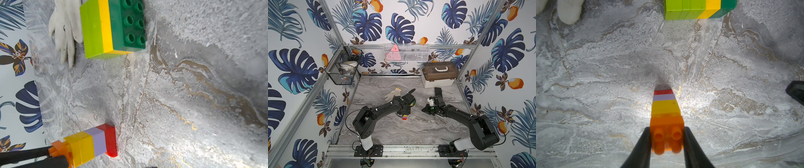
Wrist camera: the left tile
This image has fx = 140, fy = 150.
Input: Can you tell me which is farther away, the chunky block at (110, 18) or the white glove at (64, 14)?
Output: The white glove
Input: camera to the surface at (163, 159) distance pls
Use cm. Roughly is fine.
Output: Approx. 16 cm
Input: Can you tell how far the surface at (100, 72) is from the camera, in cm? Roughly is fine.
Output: Approx. 25 cm
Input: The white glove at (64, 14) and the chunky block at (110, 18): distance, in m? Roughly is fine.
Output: Approx. 0.19 m
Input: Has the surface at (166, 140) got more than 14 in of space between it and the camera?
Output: No
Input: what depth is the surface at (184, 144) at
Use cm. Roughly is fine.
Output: Approx. 14 cm
